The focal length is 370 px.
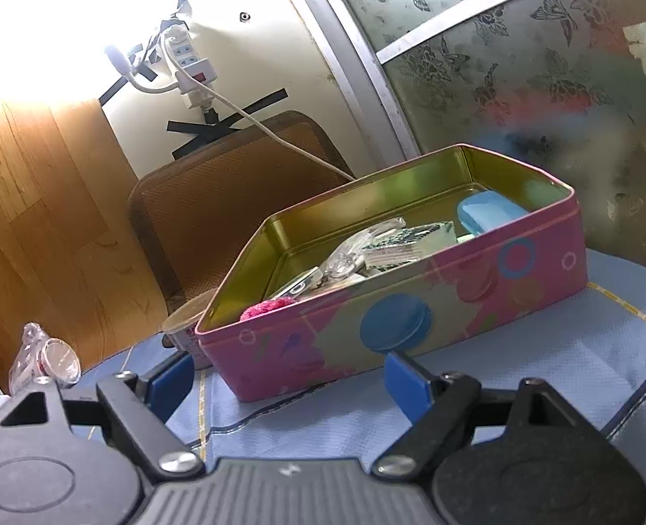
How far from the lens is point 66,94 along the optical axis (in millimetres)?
463

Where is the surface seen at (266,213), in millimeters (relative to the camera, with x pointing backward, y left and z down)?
(-567, 87, -77)

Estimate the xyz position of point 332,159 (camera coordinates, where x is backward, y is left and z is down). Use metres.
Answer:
(-0.587, -0.017, -0.169)

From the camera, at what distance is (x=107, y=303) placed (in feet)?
1.84

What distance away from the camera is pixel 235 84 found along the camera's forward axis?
56.7 centimetres

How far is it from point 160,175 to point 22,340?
39.3cm

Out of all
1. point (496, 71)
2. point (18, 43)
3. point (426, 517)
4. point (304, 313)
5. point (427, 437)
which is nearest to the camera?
point (426, 517)

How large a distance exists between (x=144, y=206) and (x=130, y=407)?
0.54m

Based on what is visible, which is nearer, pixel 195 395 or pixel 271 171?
pixel 195 395

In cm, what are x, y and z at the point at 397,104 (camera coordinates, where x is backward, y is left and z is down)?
(-57.8, -13.0, -26.7)

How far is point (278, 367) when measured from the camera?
245 millimetres

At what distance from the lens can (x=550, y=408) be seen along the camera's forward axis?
7.5cm

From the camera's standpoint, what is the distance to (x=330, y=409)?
22.1 centimetres

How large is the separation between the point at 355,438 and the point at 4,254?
65.8 cm

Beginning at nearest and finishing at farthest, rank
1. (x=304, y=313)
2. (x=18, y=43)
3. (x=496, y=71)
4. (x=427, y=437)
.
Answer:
1. (x=427, y=437)
2. (x=304, y=313)
3. (x=496, y=71)
4. (x=18, y=43)

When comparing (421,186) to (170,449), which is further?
(421,186)

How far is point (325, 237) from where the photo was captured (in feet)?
1.68

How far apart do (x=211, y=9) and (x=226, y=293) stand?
532mm

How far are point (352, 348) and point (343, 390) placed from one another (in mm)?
29

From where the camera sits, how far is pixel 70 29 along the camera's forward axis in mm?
442

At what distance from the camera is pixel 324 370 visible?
0.799ft

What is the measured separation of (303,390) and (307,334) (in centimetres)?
4.9

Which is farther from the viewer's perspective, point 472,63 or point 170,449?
point 472,63
